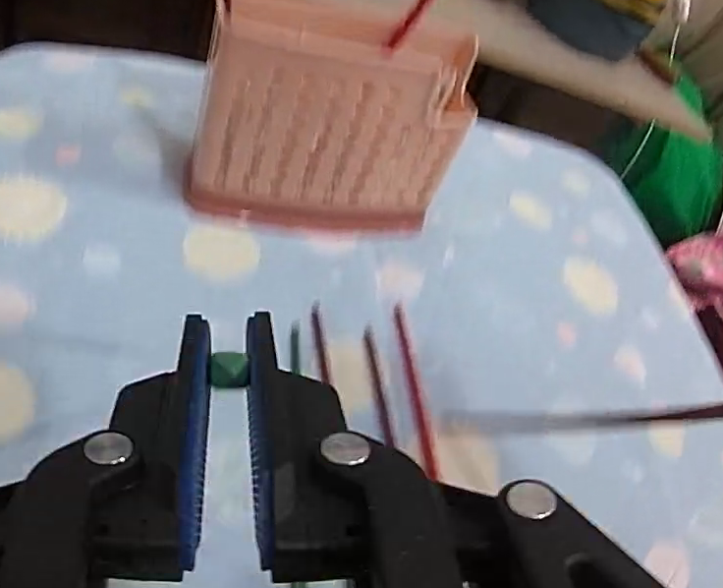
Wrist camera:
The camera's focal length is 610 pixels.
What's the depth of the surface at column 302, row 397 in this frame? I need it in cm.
10.0 centimetres

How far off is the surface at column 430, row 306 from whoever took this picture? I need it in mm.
421 millimetres

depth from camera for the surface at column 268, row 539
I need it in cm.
7.6 centimetres

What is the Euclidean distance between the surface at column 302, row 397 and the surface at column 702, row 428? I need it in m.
0.469 metres

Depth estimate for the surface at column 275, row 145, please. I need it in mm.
369 millimetres

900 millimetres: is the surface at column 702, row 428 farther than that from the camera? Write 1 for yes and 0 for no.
0

